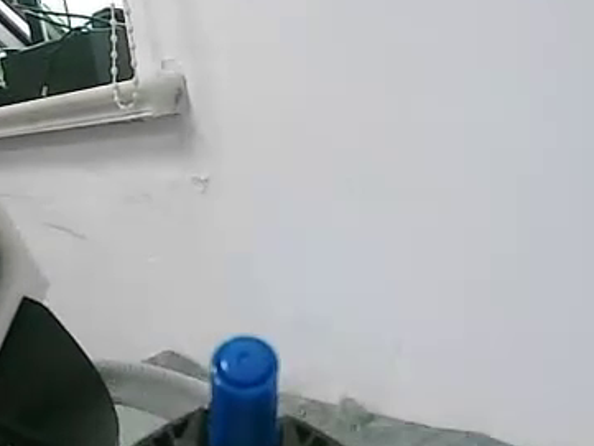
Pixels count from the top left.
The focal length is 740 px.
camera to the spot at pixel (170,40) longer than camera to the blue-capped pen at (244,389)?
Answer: yes
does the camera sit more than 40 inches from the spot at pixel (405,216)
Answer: no
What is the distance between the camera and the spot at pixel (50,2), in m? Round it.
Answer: 0.92 metres
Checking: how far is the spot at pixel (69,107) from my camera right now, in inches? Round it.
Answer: 29 inches
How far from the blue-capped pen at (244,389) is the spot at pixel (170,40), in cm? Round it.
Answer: 56 centimetres
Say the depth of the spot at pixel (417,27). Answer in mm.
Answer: 476 millimetres
